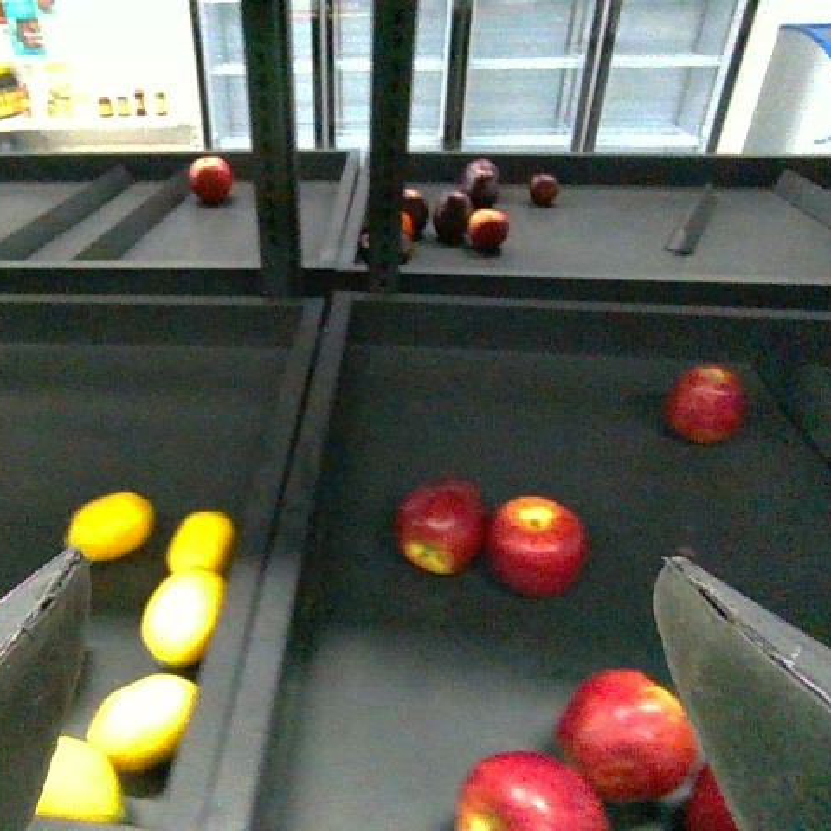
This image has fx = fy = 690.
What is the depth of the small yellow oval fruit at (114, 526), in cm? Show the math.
Real span ≈ 7.6 cm
Edge pixels: (70, 526), (153, 526)
Span in the image = 153 − 70 = 83 px
Depth = focal length × real span ÷ span in the image = 690 × 7.6 ÷ 83 = 63.2 cm
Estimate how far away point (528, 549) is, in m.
0.572
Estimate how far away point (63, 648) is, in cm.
8.9
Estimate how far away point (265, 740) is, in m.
0.414
